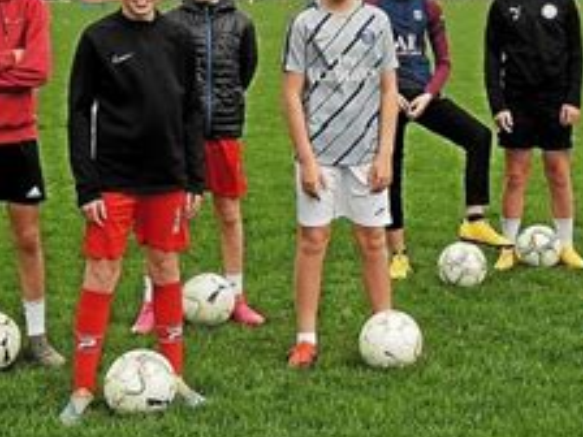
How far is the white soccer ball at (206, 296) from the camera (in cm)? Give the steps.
Opposite edges: (182, 299), (236, 299)
Real span: about 29.7 cm
Apparent span = 236 - 182 = 54 px
Focal length: about 1330 px
Depth = focal length * real span / apparent span = 1330 * 29.7 / 54 = 731.5 cm
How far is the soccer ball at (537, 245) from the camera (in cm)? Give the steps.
Opposite edges: (515, 245), (560, 245)
Real span: about 29.6 cm
Apparent span = 560 - 515 = 45 px
Depth = focal length * real span / apparent span = 1330 * 29.6 / 45 = 874.8 cm
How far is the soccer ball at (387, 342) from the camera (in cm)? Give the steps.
Opposite edges: (358, 339), (423, 339)
Real span: about 31.9 cm
Apparent span = 423 - 358 = 65 px
Depth = focal length * real span / apparent span = 1330 * 31.9 / 65 = 652.7 cm
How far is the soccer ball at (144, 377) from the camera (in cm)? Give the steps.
Opposite edges: (102, 383), (177, 383)
Real span: about 32.9 cm
Apparent span = 177 - 102 = 75 px
Depth = focal length * real span / apparent span = 1330 * 32.9 / 75 = 583.4 cm
